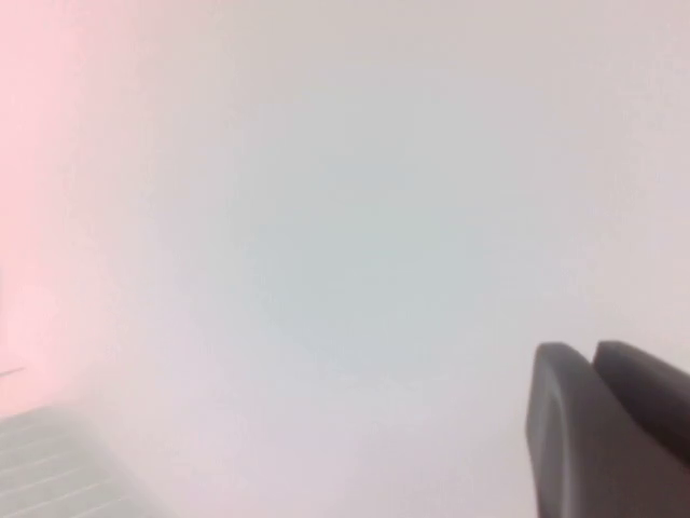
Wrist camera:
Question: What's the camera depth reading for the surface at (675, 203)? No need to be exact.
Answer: ~42 cm

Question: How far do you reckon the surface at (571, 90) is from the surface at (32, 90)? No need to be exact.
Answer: ~68 cm

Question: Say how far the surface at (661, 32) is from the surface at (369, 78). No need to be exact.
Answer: ~22 cm

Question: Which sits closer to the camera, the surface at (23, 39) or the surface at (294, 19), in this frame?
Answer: The surface at (294, 19)

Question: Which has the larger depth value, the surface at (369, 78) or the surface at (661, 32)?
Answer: The surface at (369, 78)

